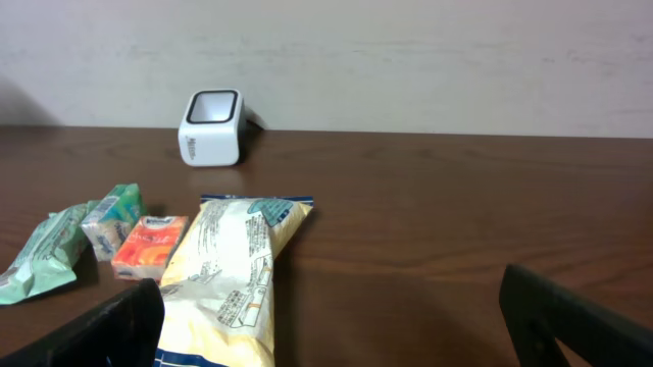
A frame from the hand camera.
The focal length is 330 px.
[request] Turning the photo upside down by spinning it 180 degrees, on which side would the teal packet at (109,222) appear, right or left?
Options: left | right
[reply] right
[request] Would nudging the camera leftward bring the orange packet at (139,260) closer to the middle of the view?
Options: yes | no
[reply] yes
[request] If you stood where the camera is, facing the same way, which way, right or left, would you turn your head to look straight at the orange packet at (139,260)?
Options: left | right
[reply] left
